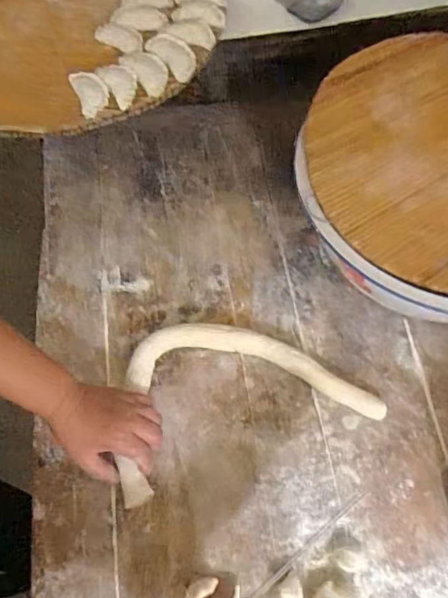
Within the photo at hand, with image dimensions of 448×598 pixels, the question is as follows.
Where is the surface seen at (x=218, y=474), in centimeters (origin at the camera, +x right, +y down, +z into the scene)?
(-0.6, 20.3, 54.0)

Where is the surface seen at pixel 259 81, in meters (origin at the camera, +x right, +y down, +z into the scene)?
(0.054, -0.320, 0.753)

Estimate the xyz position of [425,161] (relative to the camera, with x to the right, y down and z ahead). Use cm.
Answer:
(22.5, -15.0, 54.8)

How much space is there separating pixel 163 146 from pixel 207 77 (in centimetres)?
12.1

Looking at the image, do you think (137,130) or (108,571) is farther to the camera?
(137,130)

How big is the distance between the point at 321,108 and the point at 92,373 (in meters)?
0.419

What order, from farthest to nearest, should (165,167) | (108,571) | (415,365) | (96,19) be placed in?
(165,167)
(96,19)
(415,365)
(108,571)

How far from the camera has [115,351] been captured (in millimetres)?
615

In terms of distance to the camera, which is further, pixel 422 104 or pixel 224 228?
pixel 224 228

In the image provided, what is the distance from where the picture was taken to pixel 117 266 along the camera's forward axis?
2.193 feet

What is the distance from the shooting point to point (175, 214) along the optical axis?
707 millimetres

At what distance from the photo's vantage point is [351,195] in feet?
1.756

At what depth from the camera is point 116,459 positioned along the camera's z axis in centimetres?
51.0

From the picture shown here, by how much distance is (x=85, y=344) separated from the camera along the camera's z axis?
2.022 feet

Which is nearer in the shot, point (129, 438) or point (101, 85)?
point (129, 438)

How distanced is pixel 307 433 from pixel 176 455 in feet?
0.510

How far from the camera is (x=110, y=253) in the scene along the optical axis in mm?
682

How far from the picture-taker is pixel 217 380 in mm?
590

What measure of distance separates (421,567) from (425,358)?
24.0 cm

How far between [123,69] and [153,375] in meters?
0.373

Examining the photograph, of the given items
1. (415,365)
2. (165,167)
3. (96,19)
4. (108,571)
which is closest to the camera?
(108,571)

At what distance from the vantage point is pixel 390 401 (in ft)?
1.860

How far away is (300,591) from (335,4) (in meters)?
0.736
